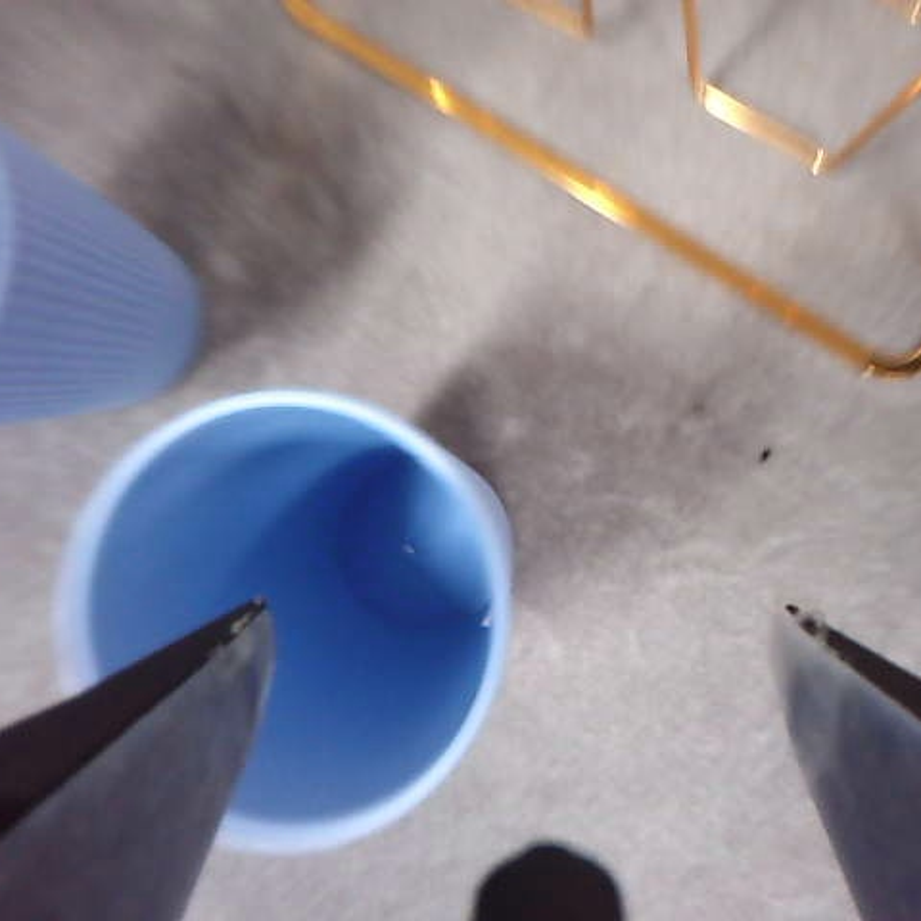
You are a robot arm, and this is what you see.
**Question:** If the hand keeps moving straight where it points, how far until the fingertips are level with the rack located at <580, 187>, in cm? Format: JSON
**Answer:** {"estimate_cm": 16.1}

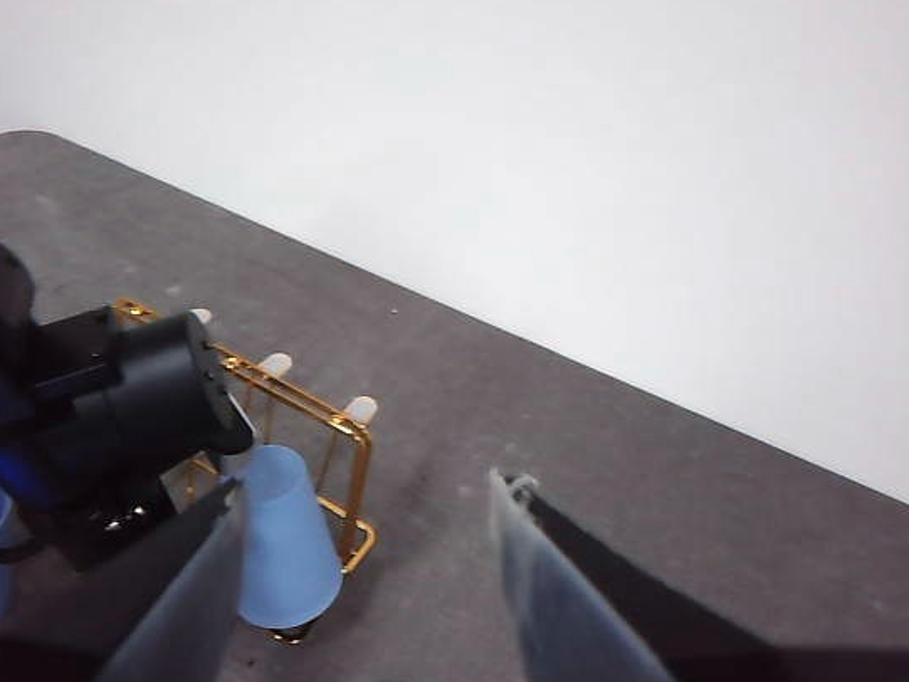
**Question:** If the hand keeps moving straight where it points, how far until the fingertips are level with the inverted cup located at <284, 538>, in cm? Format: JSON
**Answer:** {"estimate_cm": 29.4}

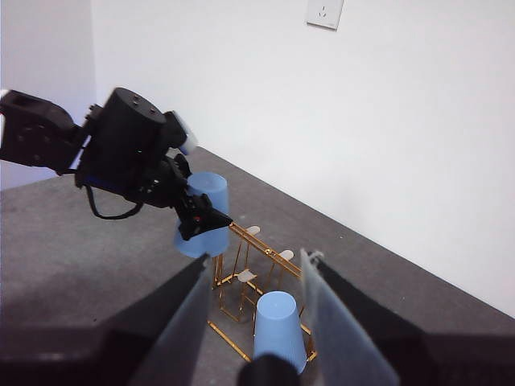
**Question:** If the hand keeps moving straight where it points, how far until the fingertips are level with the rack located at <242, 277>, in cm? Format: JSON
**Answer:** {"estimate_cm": 36.1}

